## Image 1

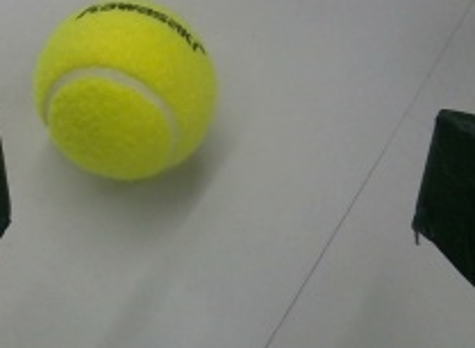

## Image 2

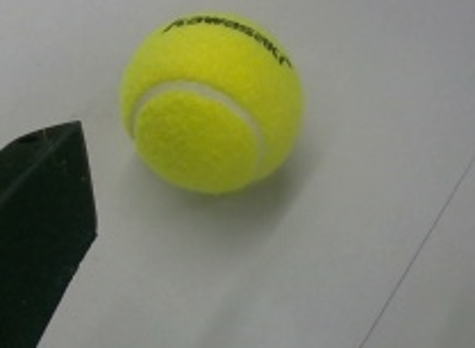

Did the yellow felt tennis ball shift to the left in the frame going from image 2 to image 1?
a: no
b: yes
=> b: yes
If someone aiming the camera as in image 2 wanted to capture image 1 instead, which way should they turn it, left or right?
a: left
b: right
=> b: right
